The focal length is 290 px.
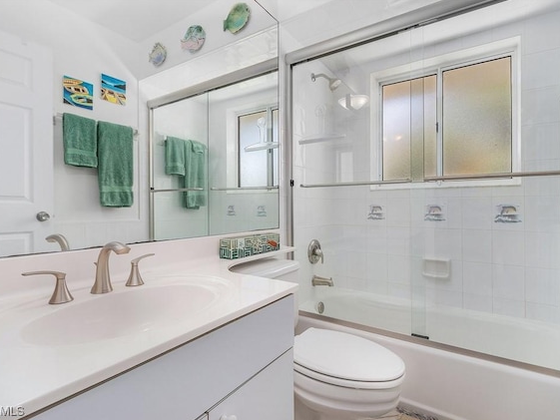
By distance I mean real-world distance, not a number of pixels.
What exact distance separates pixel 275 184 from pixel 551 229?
1644 mm

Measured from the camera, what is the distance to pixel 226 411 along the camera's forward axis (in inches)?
25.1

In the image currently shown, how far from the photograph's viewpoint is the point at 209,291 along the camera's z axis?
0.85 m

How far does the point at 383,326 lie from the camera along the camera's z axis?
1707mm

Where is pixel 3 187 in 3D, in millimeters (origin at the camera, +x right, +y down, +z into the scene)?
(-713, -59, 736)

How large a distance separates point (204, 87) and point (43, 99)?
2.23ft

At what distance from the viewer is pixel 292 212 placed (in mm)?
1941

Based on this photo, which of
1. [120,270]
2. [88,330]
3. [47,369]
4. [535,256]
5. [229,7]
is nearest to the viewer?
[47,369]

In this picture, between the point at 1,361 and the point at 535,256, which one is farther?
the point at 535,256

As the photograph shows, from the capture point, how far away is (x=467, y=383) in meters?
1.29

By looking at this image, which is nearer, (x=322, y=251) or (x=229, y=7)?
(x=229, y=7)

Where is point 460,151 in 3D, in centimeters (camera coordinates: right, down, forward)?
(117, -38, 192)

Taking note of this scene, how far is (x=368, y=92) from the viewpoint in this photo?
6.56 ft

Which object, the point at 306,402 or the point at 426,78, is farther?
the point at 426,78

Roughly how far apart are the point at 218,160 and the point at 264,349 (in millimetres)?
960

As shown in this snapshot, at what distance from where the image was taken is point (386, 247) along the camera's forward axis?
6.84ft

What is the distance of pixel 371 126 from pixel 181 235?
149 centimetres

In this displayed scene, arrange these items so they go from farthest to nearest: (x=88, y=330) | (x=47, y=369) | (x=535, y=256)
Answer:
(x=535, y=256), (x=88, y=330), (x=47, y=369)

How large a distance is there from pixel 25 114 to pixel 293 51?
1.53 m

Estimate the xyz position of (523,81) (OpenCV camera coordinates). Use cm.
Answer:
(144, -76, 176)

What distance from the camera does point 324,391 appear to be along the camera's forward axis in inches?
40.8

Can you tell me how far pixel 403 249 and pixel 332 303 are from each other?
613 mm

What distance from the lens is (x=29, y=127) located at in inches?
30.7
